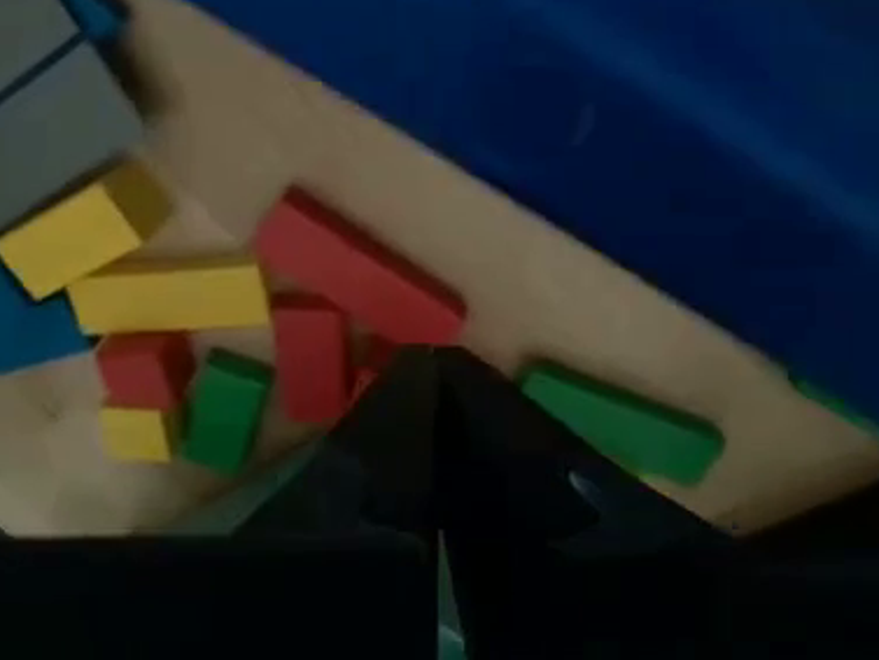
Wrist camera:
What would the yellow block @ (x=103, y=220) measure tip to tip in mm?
72
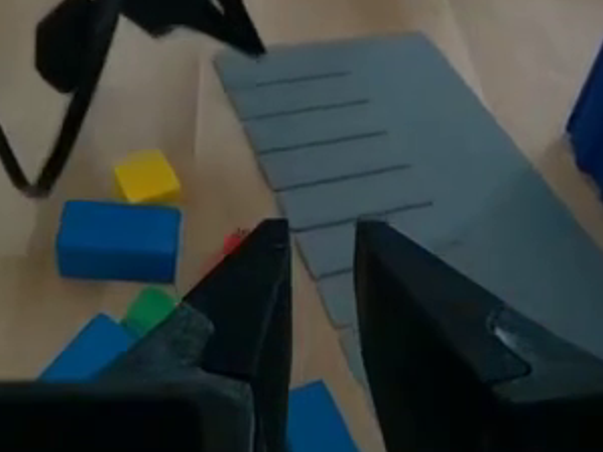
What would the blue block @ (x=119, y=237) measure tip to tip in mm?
60
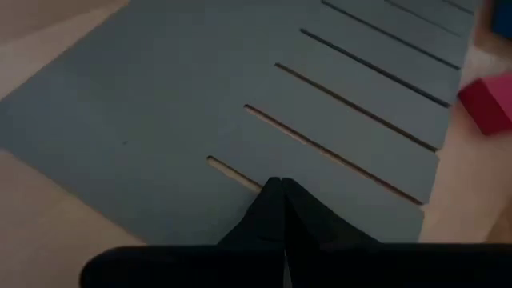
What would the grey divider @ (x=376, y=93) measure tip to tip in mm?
82
